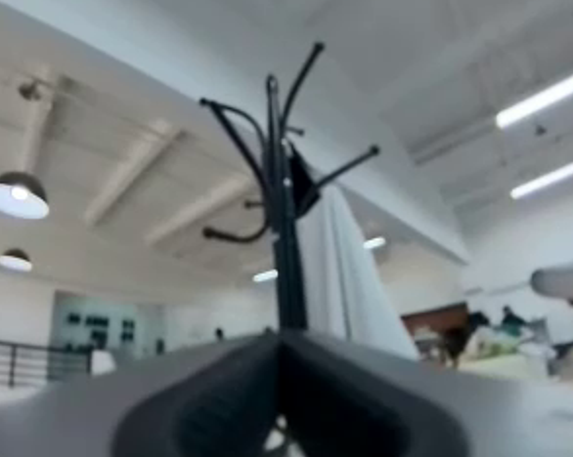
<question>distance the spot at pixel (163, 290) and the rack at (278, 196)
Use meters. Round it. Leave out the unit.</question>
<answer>6.9</answer>
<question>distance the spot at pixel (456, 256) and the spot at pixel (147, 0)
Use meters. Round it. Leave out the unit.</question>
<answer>5.3</answer>
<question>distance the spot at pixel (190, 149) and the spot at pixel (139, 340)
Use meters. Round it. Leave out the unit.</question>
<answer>5.5</answer>
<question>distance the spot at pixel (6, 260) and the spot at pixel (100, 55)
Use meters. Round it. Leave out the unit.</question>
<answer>4.5</answer>
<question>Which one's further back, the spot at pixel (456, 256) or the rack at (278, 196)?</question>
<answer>spot at pixel (456, 256)</answer>
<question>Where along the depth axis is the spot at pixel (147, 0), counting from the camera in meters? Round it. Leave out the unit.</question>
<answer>1.1</answer>
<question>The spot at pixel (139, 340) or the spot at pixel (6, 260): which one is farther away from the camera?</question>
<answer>spot at pixel (139, 340)</answer>
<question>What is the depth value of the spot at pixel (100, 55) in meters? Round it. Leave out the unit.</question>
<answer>0.9</answer>
